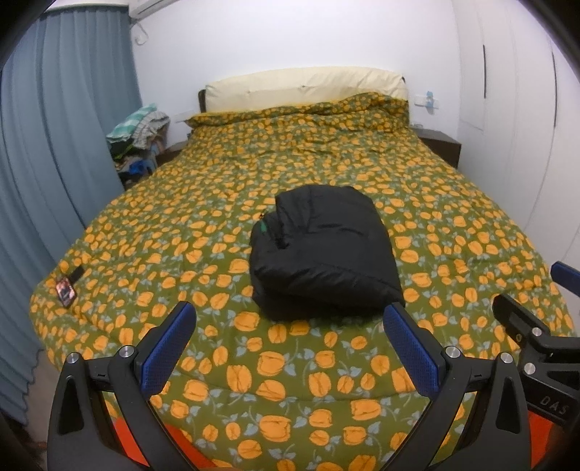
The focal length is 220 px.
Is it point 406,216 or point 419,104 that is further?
point 419,104

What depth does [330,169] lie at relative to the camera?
0.945 meters

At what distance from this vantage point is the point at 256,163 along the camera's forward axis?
1063 mm

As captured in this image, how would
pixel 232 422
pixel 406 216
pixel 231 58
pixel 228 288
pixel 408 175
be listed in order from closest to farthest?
pixel 232 422
pixel 228 288
pixel 406 216
pixel 408 175
pixel 231 58

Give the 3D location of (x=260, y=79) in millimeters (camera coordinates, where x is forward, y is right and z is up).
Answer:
(1373, -207, 1236)

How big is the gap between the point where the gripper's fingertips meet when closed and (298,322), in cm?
29.5

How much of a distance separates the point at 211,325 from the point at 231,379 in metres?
0.124

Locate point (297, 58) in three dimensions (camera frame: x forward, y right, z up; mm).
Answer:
(1311, 82, 1426)

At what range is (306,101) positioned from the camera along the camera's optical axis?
137.1 centimetres

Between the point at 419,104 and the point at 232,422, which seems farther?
the point at 419,104

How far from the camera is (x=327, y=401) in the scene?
0.921 ft

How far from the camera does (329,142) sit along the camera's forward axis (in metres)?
1.204

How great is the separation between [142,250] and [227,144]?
96.5 cm

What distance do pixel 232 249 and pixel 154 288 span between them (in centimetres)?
23.8

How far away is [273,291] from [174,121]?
2192mm

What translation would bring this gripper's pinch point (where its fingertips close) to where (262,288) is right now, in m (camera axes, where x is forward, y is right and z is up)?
(0.264, -0.044, -0.050)

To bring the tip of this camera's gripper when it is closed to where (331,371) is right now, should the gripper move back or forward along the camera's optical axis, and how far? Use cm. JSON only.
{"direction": "forward", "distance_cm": 19.0}

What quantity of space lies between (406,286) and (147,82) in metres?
2.591

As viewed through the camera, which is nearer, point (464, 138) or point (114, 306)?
point (114, 306)

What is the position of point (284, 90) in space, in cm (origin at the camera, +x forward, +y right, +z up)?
(136.9, -2.3, 110.7)

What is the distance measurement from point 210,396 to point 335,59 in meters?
2.002

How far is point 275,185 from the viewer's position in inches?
33.49

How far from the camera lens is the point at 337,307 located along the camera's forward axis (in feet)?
1.369

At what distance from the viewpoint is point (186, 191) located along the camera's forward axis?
91.8cm

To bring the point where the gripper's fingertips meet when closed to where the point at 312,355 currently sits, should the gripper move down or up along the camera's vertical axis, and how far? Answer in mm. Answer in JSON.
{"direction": "down", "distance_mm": 161}

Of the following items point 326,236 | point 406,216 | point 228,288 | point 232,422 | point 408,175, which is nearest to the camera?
point 232,422

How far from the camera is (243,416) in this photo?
0.881 ft
